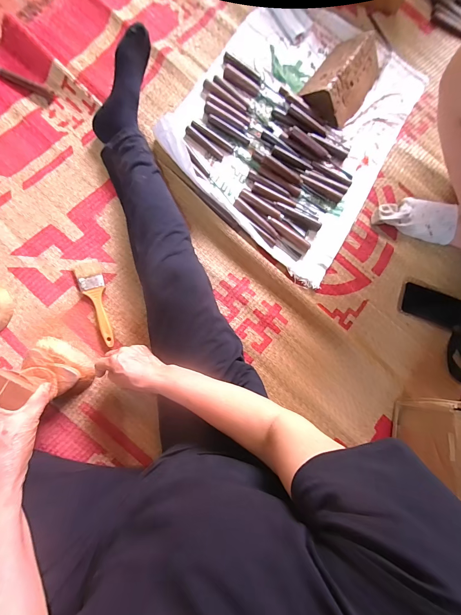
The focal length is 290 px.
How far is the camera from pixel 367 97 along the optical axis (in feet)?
2.299

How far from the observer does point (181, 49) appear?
2.167ft

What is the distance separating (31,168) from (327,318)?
2.259ft

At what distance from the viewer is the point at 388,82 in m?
0.710

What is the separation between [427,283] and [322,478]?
621 mm

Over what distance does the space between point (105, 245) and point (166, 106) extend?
13.75 inches

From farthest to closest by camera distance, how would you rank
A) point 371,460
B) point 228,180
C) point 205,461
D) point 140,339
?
1. point 228,180
2. point 140,339
3. point 205,461
4. point 371,460

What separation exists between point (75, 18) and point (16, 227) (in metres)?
0.497

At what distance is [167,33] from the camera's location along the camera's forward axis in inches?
25.94

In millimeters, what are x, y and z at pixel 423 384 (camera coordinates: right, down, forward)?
(430, 171, 637)

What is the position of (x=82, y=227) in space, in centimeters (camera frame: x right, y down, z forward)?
(-30.6, -16.5, 58.8)

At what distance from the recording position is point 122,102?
1.794ft

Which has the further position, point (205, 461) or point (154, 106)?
point (154, 106)

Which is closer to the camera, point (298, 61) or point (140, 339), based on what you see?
point (140, 339)

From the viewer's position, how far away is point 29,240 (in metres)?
0.570

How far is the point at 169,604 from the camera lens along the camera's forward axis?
18.5cm

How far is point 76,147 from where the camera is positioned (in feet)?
1.980

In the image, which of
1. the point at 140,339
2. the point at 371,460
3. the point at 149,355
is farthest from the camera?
the point at 140,339

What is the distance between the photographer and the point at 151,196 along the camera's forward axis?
52.3 centimetres

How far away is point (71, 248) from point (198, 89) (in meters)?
0.453

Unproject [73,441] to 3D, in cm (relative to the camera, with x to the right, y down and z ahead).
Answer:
(-28.9, 24.6, 52.6)

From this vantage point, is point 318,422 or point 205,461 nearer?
point 205,461

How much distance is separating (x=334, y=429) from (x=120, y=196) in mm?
650
